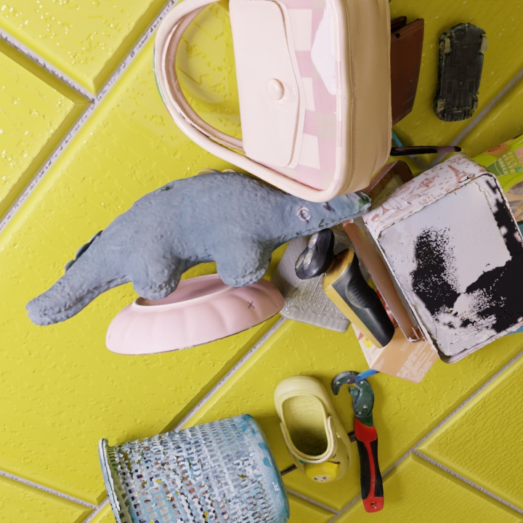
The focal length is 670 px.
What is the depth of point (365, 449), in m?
0.97
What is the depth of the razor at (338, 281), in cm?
72.2
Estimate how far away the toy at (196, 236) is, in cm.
68.5
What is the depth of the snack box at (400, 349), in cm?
83.9
